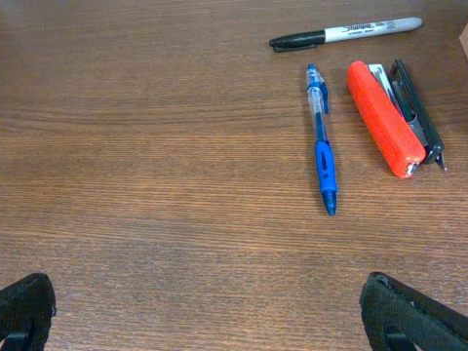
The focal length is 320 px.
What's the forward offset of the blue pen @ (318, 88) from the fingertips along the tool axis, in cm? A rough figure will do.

19 centimetres

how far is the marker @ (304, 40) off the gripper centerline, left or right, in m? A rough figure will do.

0.09 metres right

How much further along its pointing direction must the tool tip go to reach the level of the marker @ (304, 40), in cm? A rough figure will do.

25 centimetres

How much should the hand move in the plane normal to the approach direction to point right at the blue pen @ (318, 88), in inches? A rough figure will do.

3 inches right, 1 inch up

